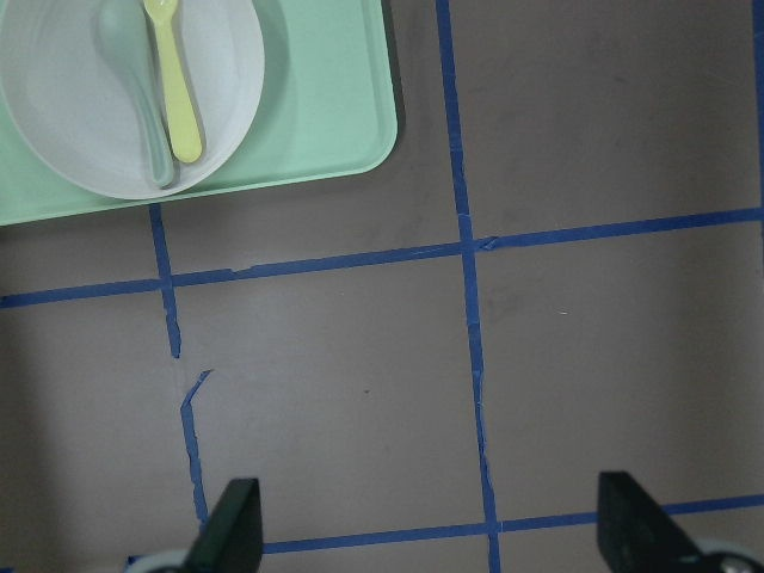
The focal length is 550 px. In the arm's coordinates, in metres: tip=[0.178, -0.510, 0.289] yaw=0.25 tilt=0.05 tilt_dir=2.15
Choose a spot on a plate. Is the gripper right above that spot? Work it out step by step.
Plate: pixel (73, 112)
Where the gripper would land: (408, 338)
Offset right in the picture ≈ -0.258 m
Offset up in the picture ≈ 0.186 m
Picture right, in the arm's axes = (cos(yaw), sin(yaw)) = (cos(0.25), sin(0.25)) = (0.969, 0.247)
Picture up, in the arm's axes = (-sin(yaw), cos(yaw)) = (-0.247, 0.969)
Move = offset right × picture right + offset up × picture up = -0.258 × (0.969, 0.247) + 0.186 × (-0.247, 0.969) = (-0.296, 0.117) m
Target = tip + move = (0.178, -0.510) + (-0.296, 0.117) = (-0.118, -0.393) m
Length of the move = √((-0.296)² + 0.117²) = 0.318 m
Lined up (within 0.02 m)? 0.318 ≥ 0.02, so no
